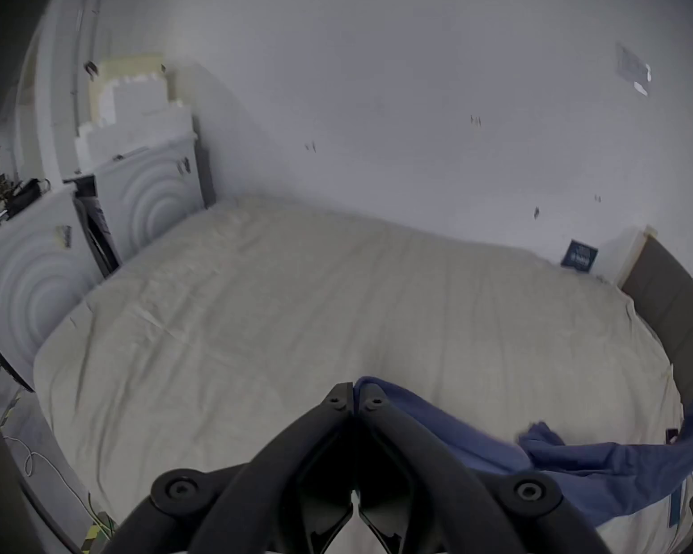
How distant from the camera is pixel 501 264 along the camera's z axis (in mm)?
793

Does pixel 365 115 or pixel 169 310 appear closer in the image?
pixel 169 310

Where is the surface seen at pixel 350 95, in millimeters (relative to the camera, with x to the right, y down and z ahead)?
(10, -696, 810)

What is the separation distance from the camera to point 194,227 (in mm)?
884

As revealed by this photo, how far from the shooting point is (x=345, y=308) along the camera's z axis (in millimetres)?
592

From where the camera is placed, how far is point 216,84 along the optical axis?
2.970 feet

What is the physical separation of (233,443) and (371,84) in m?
1.112

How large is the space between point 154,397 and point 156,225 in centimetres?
86.1

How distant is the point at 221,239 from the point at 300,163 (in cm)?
49.4

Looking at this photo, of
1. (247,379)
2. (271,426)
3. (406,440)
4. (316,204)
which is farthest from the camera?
(316,204)

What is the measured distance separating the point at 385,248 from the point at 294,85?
2.544 feet

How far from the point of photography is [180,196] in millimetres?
1014

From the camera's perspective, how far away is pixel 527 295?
2.161 feet

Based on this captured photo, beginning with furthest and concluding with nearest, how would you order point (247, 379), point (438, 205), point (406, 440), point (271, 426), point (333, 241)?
point (438, 205)
point (333, 241)
point (247, 379)
point (271, 426)
point (406, 440)

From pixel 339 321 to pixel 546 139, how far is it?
968 millimetres

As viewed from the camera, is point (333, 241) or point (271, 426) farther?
point (333, 241)

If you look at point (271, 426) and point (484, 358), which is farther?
point (484, 358)

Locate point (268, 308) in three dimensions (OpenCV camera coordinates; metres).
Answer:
(-0.184, 0.074, 0.578)

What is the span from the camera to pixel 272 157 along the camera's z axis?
1.067 m

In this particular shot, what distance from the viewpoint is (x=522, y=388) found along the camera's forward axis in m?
0.417

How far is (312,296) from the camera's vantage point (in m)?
0.619

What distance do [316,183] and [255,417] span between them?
0.961 metres

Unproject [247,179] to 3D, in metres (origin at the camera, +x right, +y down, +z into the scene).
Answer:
(-0.506, -0.496, 1.175)
